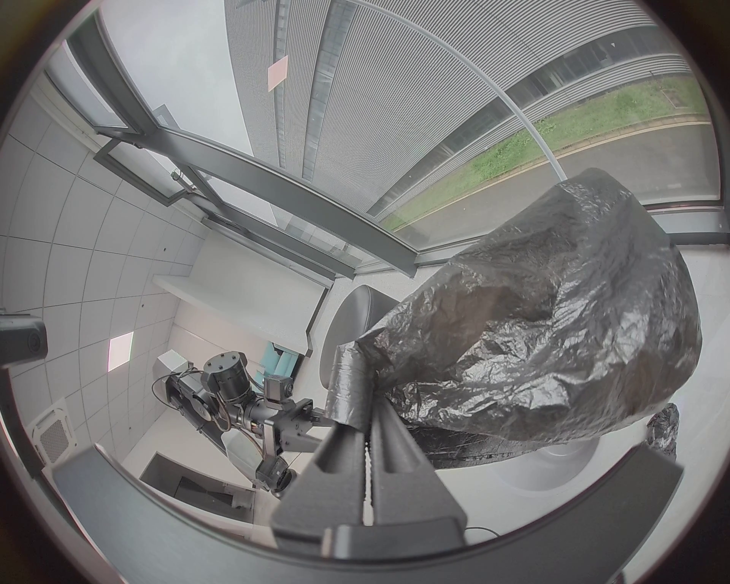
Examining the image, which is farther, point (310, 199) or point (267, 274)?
point (267, 274)

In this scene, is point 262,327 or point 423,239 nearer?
point 423,239

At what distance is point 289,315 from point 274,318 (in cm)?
30.5

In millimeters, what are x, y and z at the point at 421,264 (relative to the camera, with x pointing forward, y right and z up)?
(1172, 351, 174)

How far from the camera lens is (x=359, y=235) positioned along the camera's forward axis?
109.7 cm

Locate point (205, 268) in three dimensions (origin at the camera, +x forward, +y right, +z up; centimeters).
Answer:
(319.7, -311.0, 47.4)

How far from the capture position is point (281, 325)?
3445 millimetres

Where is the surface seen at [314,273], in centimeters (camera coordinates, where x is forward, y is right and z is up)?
(366.5, -94.1, 37.2)

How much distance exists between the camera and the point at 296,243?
2.41m

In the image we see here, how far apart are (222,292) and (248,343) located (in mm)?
1236

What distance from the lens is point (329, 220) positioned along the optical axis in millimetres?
1041

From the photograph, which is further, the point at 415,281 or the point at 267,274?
the point at 267,274

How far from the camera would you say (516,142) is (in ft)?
1.01

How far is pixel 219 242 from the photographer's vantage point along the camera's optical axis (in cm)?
329.2

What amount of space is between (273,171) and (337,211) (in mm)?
430

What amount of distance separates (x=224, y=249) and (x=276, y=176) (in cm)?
329.5

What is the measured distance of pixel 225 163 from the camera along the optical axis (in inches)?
33.20

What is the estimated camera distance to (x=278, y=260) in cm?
354.5

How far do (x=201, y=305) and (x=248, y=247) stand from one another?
1.39 m

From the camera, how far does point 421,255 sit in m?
1.15

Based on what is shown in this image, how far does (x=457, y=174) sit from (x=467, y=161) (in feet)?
0.22
